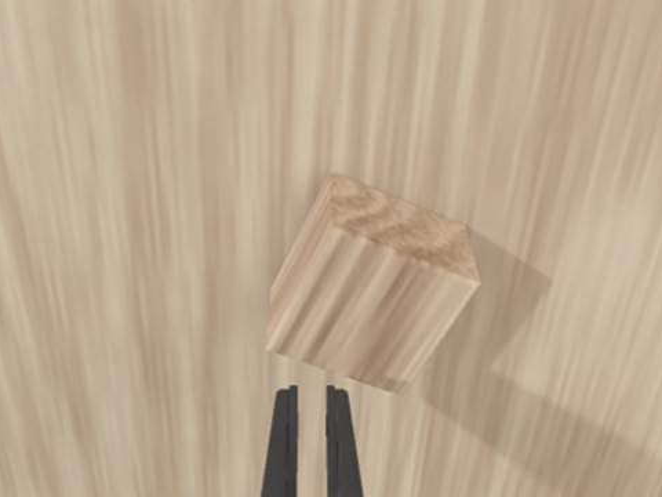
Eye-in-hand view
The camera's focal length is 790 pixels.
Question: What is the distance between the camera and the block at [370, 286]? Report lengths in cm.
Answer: 13.4 centimetres

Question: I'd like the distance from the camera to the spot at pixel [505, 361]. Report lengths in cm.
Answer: 17.0 centimetres

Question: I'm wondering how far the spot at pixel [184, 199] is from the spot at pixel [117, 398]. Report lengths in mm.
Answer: 55 millimetres

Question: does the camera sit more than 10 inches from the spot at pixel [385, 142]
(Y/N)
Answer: N

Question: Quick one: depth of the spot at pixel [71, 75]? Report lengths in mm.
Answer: 134 millimetres

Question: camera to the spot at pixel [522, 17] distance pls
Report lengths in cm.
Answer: 13.0 centimetres

